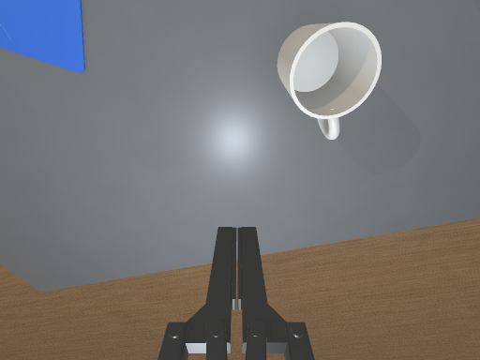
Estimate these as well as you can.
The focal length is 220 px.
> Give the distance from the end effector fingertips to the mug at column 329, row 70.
~21.9 cm
